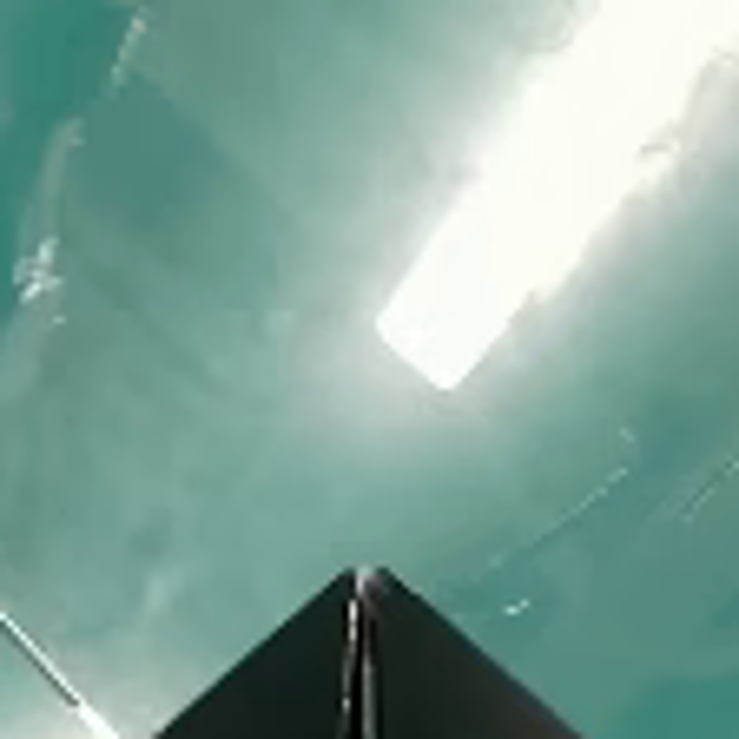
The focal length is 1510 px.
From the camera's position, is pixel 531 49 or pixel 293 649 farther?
pixel 531 49

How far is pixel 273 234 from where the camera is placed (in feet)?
1.42

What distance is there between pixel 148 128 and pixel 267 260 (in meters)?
0.06

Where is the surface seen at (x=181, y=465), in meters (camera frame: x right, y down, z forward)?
(-0.058, 0.029, 0.461)

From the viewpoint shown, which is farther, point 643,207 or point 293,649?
point 643,207

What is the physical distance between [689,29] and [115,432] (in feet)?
0.69

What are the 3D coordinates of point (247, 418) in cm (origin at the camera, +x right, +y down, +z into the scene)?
(-3.6, 1.5, 44.8)

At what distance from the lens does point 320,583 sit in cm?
44.6

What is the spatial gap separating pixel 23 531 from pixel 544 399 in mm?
188

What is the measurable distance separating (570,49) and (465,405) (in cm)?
9.9

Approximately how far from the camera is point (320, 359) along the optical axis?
0.43 meters

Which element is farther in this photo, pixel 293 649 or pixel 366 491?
pixel 366 491

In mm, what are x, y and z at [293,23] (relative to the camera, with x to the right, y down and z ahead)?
(-21, -97, 422)

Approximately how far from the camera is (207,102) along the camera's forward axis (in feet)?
1.44

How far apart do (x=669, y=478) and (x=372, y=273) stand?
0.10 meters

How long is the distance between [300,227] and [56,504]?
0.13 meters

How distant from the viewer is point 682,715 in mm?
403

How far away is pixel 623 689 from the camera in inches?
16.10

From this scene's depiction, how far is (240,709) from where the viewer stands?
12.8cm

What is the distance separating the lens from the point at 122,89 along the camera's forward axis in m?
0.45

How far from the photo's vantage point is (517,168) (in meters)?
0.40
